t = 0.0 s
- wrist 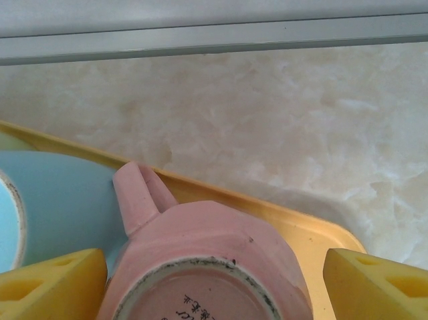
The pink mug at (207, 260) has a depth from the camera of 7 centimeters.
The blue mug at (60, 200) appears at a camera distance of 10 centimeters.
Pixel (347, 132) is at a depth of 19 centimeters.
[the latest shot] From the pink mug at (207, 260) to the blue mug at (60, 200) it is 6 centimeters.
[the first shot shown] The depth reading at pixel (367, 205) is 18 centimeters.
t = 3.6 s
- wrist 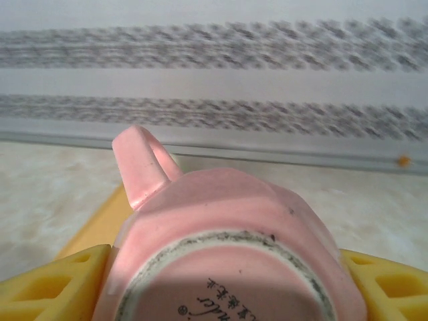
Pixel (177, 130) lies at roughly 55 centimeters from the camera.
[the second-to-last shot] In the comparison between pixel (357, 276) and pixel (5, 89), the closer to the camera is pixel (357, 276).
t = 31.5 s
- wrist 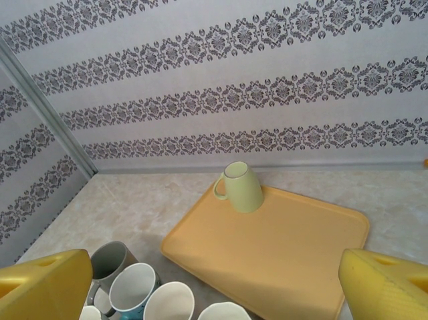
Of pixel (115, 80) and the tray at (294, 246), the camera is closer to the tray at (294, 246).
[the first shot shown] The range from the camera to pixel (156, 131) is 20 centimeters.
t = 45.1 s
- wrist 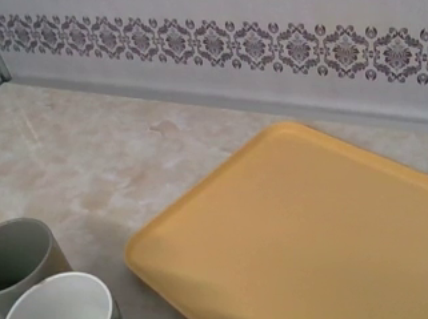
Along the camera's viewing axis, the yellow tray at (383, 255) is 48 centimeters out.
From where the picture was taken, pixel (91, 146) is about 71 centimeters away.
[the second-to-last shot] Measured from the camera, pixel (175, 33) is 59 centimeters away.
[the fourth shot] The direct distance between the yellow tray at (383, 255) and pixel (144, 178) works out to 29 centimeters.
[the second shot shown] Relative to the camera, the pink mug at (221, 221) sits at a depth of 6 centimeters.
